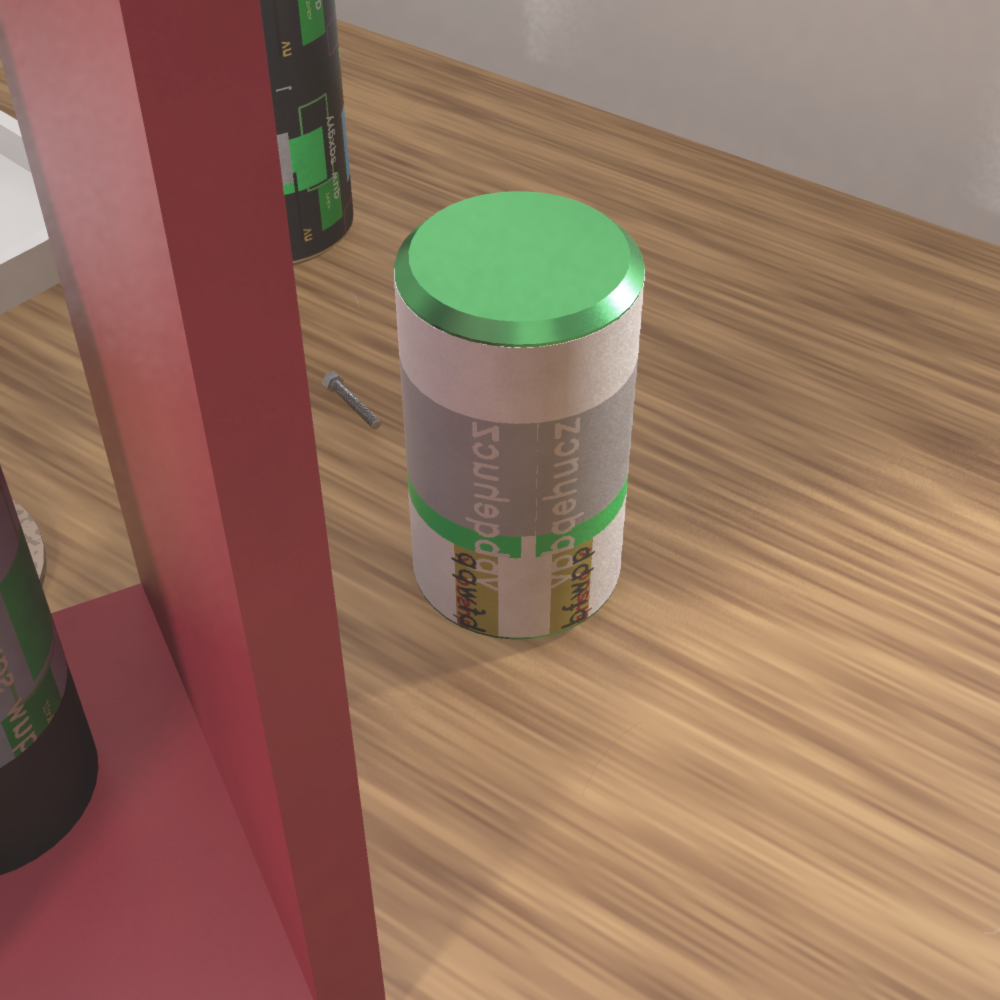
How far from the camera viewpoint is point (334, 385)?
1.709ft

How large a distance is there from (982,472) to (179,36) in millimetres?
386

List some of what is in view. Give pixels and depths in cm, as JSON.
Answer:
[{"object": "bolt", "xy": [338, 387], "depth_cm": 52.0}]

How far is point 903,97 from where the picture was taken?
24.91 inches

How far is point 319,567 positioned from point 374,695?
0.641 ft

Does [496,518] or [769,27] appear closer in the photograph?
[496,518]

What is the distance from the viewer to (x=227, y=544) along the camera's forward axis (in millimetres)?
226

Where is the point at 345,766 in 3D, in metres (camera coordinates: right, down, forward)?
(-0.030, 0.051, 0.279)

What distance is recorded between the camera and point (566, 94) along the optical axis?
0.741 meters

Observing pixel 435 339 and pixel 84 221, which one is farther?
pixel 435 339

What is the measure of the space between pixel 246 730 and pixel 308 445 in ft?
0.296

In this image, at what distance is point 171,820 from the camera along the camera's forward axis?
379 millimetres

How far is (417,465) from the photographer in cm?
40.9

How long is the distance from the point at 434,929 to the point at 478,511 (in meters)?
0.112

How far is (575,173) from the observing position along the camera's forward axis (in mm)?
628

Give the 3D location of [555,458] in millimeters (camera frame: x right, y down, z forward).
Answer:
(15, -11, 386)

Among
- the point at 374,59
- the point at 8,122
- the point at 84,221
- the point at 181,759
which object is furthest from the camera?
the point at 374,59

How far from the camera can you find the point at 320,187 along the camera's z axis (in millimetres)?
560
